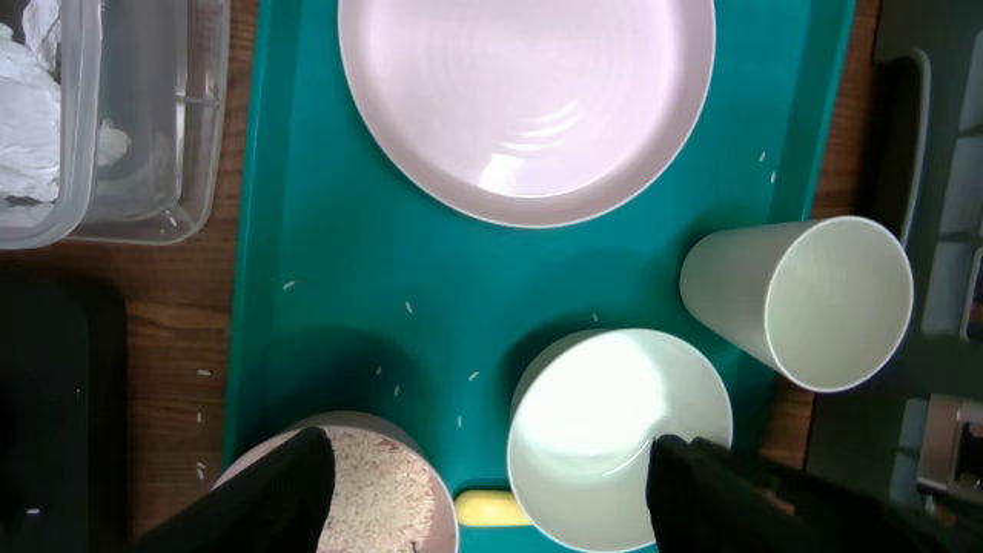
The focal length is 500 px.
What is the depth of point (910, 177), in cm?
27.3
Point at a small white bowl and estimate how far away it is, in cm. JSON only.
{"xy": [616, 438], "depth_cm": 29.1}
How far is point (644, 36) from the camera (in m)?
0.26
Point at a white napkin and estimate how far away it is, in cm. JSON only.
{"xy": [31, 92], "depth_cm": 20.6}
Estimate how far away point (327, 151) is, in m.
0.25
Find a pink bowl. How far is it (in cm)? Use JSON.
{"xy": [377, 492], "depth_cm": 26.3}
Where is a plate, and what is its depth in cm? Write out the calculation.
Location: (527, 100)
Endpoints: (361, 114), (699, 114)
Apparent size = 699 - 361 = 338 px
Actual size: about 17.2 cm
Distance = focal length * actual size / apparent size = 500 * 17.2 / 338 = 25.4 cm
